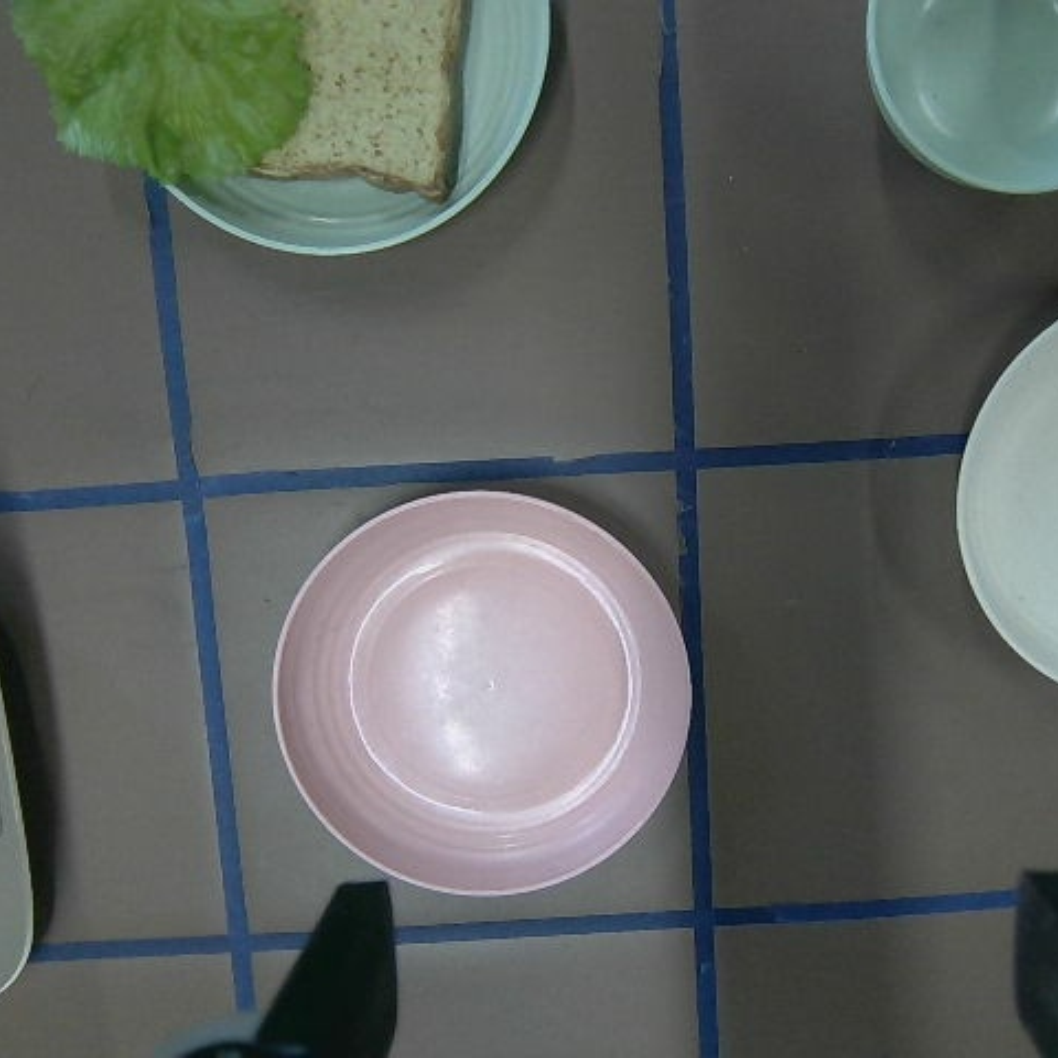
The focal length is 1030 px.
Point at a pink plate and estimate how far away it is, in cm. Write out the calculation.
Position in the image: (483, 684)
Edge pixels: (274, 693), (688, 693)
Apparent size = 688 − 274 = 414 px
Physical size ≈ 20.7 cm
Depth = focal length × physical size / apparent size = 1030 × 20.7 / 414 = 51.5 cm
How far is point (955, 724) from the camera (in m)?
0.532
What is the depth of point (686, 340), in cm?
49.5
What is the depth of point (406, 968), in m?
0.554
